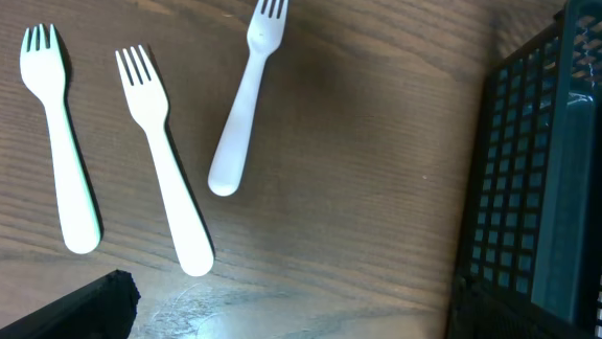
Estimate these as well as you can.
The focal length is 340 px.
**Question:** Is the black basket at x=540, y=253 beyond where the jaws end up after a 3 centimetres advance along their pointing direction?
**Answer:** Yes.

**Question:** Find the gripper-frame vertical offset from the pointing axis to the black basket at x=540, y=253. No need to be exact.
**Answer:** Down 5 centimetres.

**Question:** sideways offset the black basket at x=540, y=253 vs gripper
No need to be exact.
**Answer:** Right 13 centimetres.

